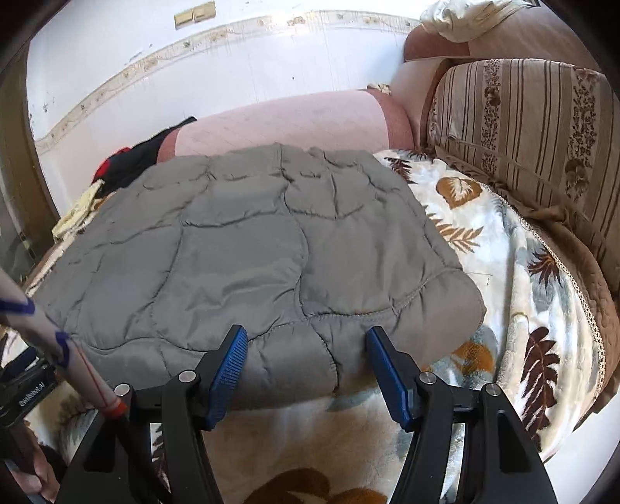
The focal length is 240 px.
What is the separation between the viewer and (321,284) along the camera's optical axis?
141 mm

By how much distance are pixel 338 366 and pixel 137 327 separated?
12.9cm

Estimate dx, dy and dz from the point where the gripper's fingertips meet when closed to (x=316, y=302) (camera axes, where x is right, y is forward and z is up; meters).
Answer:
(0.005, 0.004, 0.017)

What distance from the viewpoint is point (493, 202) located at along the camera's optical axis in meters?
0.33

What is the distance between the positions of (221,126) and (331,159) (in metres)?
0.47

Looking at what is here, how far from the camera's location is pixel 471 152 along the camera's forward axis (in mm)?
434

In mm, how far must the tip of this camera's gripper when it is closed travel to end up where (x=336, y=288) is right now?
31

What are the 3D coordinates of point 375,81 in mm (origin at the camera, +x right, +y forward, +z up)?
(276, 705, 742)

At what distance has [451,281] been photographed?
0.13 meters

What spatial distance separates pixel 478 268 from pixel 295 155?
0.842 feet

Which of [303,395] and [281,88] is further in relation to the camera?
[281,88]

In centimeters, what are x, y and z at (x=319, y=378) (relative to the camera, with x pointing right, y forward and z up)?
(0.7, 12.2, -6.1)

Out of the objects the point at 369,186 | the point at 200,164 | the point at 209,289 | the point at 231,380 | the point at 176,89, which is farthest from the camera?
the point at 176,89

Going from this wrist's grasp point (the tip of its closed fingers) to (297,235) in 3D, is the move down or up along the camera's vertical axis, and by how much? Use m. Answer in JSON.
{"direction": "up", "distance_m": 0.059}

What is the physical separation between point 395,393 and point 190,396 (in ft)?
0.23

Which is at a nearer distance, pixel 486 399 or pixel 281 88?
pixel 486 399

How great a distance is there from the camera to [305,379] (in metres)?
0.12

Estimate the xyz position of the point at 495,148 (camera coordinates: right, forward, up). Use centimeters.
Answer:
(41.7, 35.2, 26.4)

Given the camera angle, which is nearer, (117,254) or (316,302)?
(316,302)

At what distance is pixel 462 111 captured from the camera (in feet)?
1.35

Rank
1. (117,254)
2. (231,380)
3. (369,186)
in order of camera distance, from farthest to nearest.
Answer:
(369,186) > (117,254) > (231,380)

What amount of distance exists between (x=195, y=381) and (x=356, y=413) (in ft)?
0.39

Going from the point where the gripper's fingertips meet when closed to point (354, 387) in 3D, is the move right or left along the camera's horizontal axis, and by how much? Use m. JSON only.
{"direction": "right", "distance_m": 0.027}

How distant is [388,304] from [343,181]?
0.492ft

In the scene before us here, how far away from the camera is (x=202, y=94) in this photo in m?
0.67

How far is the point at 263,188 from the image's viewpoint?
0.678 feet

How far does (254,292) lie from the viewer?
0.14 meters
